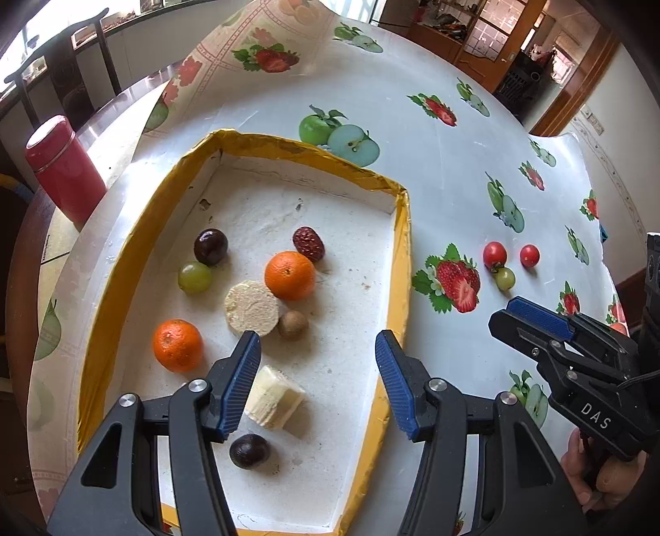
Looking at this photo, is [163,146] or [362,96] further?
[362,96]

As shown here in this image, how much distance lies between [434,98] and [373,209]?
0.262 m

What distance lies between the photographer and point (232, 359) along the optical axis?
92 millimetres

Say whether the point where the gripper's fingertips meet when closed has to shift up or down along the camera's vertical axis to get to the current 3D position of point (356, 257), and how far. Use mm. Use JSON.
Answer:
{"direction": "up", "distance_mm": 46}

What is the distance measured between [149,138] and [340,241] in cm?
24.9

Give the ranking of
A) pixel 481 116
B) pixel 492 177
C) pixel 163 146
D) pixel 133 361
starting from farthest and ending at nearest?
pixel 481 116
pixel 492 177
pixel 163 146
pixel 133 361

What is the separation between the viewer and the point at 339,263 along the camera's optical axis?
0.681 ft

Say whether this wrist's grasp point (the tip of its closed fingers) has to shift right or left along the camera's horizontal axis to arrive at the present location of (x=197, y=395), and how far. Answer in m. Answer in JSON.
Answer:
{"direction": "left", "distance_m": 0.039}

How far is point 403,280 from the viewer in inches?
6.85

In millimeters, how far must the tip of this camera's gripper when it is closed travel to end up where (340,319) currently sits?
61

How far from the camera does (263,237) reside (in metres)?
0.206

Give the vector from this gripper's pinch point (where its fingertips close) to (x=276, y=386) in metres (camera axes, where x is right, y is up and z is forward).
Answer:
(-0.023, -0.031, 0.002)

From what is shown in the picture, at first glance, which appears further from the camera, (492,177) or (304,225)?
(492,177)

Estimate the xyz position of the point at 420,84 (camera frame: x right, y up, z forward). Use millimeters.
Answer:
(168, 301, 302)

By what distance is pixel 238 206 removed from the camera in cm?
21.1

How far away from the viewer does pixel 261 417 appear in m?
0.125

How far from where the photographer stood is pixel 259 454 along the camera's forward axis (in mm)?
123

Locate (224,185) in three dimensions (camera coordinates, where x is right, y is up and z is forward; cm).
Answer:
(-8.6, 8.0, 21.5)

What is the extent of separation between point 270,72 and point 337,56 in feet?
0.364

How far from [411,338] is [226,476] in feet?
0.594

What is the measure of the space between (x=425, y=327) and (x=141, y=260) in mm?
232

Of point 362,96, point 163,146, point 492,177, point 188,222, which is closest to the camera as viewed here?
point 188,222

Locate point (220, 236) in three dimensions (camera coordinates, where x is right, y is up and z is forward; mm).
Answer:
(-71, 25, 178)

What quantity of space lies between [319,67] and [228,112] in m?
0.149

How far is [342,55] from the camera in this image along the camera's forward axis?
28.0cm

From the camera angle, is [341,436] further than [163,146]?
No

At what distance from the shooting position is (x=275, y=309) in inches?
6.25
